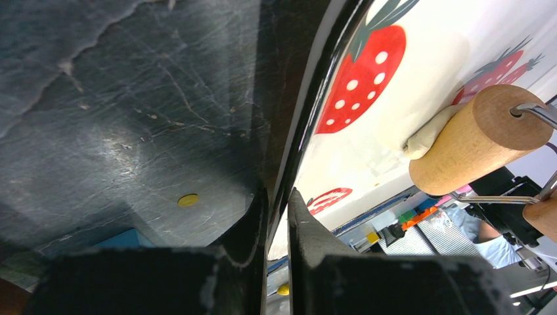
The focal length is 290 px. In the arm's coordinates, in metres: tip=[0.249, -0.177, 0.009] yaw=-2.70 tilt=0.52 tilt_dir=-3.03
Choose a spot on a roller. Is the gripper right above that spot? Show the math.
Roller: at (482, 138)
Going straight down, the gripper lands at: (275, 187)
Gap right in the image ≈ 0.109 m
Gap up in the image ≈ 0.013 m
Image right, in the arm's axes = (cos(yaw), sin(yaw)) = (cos(-2.70), sin(-2.70)) = (-0.904, -0.427)
Image up, in the arm's axes = (-sin(yaw), cos(yaw)) = (0.427, -0.904)
Move = gap right × image right + gap up × image up = 0.109 × (-0.904, -0.427) + 0.013 × (0.427, -0.904) = (-0.093, -0.058) m
New position = tip + move = (0.249, -0.177) + (-0.093, -0.058) = (0.156, -0.235) m
Distance to move = √((-0.093)² + (-0.058)²) = 0.110 m
Lined up (within 0.02 m)? 0.110 ≥ 0.02, so no
